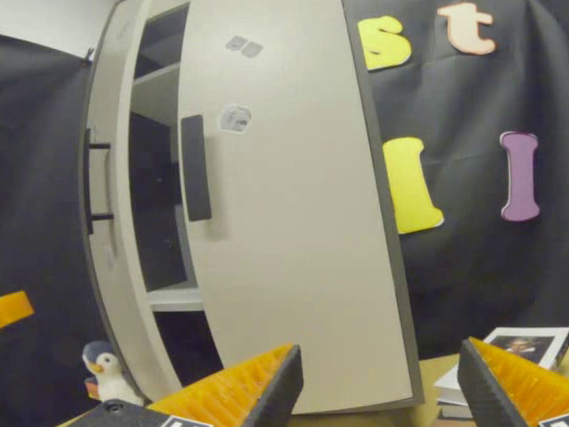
Of the point at 473,275 and the point at 278,191, which sits deeper in the scene?
(A) the point at 278,191
(B) the point at 473,275
(B)

Of the point at 526,150 and the point at 450,7, which sits deeper in the scene?
(A) the point at 526,150
(B) the point at 450,7
(B)

Distance of the point at 506,296 from the lens?
(A) 779 millimeters
(B) 265 millimeters
(C) 1336 millimeters
(D) 455 millimeters
(A)

Let me know the depth of the point at 485,224.
(A) 1234 millimeters
(B) 787 millimeters
(C) 1935 millimeters
(D) 3034 millimeters
(B)

If you measured straight from the point at 450,7 to the point at 278,191 with a ruler, what would you get?
(A) 509 millimeters
(B) 1063 millimeters
(C) 2218 millimeters
(D) 244 millimeters
(B)

What's the distance between the point at 526,150 and the point at 473,275?
(A) 900 millimeters
(B) 446 millimeters
(C) 634 millimeters
(D) 314 millimeters
(B)

Range to the point at 516,143?
(A) 749 millimeters
(B) 1748 millimeters
(C) 1144 millimeters
(A)

